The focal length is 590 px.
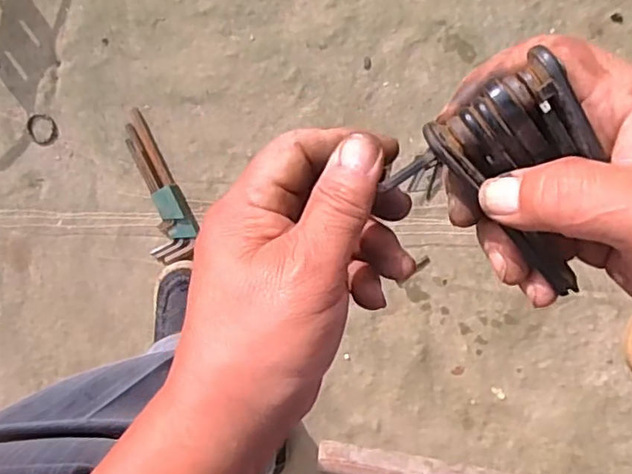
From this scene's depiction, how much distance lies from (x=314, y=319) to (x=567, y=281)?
0.098m

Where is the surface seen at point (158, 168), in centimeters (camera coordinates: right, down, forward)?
(-18.2, -7.9, 66.0)

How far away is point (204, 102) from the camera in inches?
26.10

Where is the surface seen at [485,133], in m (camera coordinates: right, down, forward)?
(0.059, -0.036, 0.211)

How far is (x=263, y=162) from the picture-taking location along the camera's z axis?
24.3 cm

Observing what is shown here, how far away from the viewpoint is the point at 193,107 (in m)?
0.663

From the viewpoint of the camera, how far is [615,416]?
2.250 ft

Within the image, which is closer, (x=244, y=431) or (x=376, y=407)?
(x=244, y=431)

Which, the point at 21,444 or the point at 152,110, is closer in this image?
the point at 21,444

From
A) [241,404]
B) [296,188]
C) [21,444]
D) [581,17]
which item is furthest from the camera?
[581,17]

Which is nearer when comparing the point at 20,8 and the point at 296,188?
the point at 296,188

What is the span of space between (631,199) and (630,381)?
580 mm

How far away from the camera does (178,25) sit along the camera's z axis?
2.121 ft

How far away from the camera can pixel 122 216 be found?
0.671 m

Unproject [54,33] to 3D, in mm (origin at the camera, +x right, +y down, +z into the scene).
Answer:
(-303, -235, 652)

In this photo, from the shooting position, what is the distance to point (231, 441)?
0.713ft

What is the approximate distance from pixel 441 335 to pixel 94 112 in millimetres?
474

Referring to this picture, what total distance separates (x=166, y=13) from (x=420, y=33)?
11.09 inches

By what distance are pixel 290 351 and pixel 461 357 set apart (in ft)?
1.691

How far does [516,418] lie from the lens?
69.3 cm

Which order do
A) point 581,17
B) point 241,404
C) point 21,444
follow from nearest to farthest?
point 241,404
point 21,444
point 581,17

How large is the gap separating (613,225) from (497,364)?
1.767 feet

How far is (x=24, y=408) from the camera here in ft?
1.355
